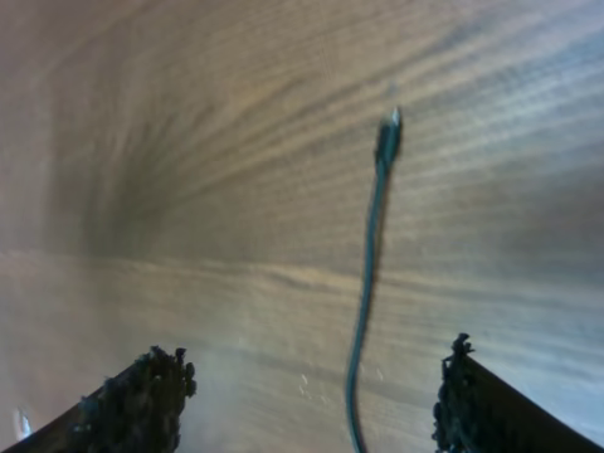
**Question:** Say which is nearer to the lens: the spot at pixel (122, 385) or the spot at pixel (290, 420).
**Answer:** the spot at pixel (122, 385)

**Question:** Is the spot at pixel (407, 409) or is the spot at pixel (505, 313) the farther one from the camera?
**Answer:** the spot at pixel (407, 409)

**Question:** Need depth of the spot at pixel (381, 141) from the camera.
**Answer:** 21.5 cm

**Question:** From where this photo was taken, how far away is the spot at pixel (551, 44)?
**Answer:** 16.6 cm

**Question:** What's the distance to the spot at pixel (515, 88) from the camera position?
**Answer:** 17.7 cm

